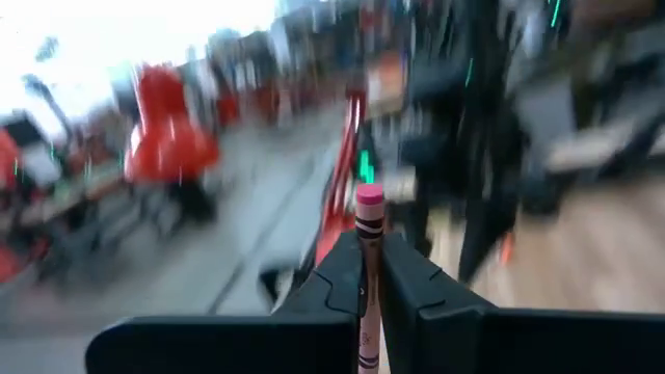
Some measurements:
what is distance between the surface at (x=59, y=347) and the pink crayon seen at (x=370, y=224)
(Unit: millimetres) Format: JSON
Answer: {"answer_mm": 3203}
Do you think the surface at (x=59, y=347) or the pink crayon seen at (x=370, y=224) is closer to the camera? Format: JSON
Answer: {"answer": "pink crayon seen at (x=370, y=224)"}
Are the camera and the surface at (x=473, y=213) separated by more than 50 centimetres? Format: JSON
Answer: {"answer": false}
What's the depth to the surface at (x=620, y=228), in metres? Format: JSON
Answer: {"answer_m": 0.460}
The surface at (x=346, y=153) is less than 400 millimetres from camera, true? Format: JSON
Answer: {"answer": false}
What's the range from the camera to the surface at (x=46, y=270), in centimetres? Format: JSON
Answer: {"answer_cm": 322.0}
